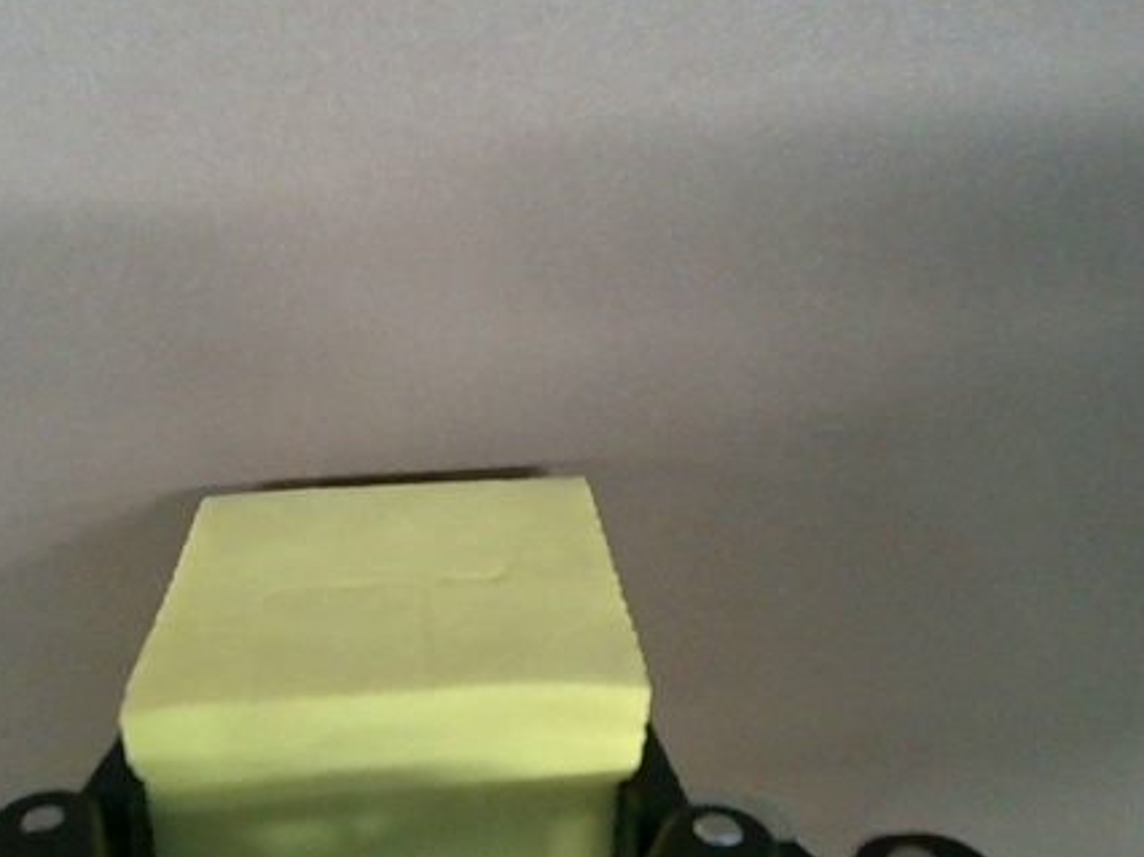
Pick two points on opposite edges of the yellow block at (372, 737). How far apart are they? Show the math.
Physical size ≈ 6.3 cm
Endpoints: (124, 737), (643, 737)
Size in the image = 643 − 124 = 519 px
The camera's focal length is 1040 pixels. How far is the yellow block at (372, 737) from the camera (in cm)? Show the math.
Distance = focal length × physical size ÷ size in the image = 1040 × 6.3 ÷ 519 = 12.6 cm
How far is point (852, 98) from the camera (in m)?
0.172
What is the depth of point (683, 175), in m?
0.173
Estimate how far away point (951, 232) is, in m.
0.180
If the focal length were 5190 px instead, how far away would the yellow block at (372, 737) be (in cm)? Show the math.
Distance = focal length × physical size ÷ size in the image = 5190 × 6.3 ÷ 519 = 63.0 cm
